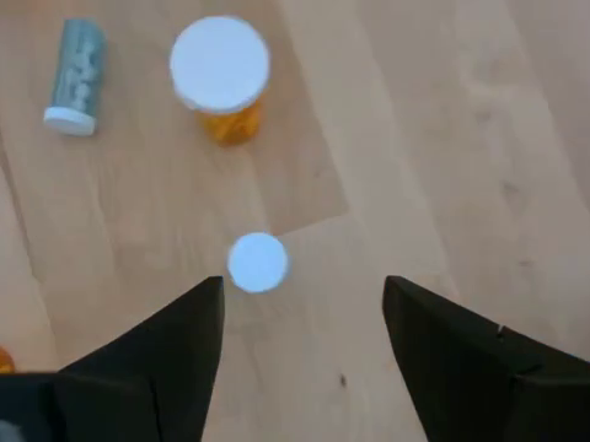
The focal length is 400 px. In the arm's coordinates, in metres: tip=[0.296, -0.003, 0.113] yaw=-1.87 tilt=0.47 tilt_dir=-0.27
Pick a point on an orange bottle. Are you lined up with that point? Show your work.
Orange bottle: pixel (223, 71)
Going straight down, the gripper lands at: (286, 277)
Offset right in the picture ≈ -0.031 m
Offset up in the picture ≈ 0.093 m
Picture right, in the arm's axes = (cos(yaw), sin(yaw)) = (cos(-1.87), sin(-1.87)) = (-0.295, -0.956)
Picture up, in the arm's axes = (-sin(yaw), cos(yaw)) = (0.956, -0.295)
Move = offset right × picture right + offset up × picture up = -0.031 × (-0.295, -0.956) + 0.093 × (0.956, -0.295) = (0.098, 0.002) m
New position = tip + move = (0.296, -0.003) + (0.098, 0.002) = (0.394, -0.001) m
Distance to move = √(0.098² + 0.002²) = 0.098 m
Lined up (within 0.02 m)? 0.098 ≥ 0.02, so no
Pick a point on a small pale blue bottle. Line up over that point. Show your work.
Small pale blue bottle: pixel (259, 263)
Going straight down, the gripper lands at: (286, 277)
Offset right in the picture ≈ -0.014 m
Offset up in the picture ≈ 0.008 m
Picture right, in the arm's axes = (cos(yaw), sin(yaw)) = (cos(-1.87), sin(-1.87)) = (-0.295, -0.956)
Picture up, in the arm's axes = (-sin(yaw), cos(yaw)) = (0.956, -0.295)
Move = offset right × picture right + offset up × picture up = -0.014 × (-0.295, -0.956) + 0.008 × (0.956, -0.295) = (0.012, 0.011) m
New position = tip + move = (0.296, -0.003) + (0.012, 0.011) = (0.308, 0.008) m
Distance to move = √(0.012² + 0.011²) = 0.016 m
Lined up to begin with (within 0.02 m)? 0.016 < 0.02, so yes
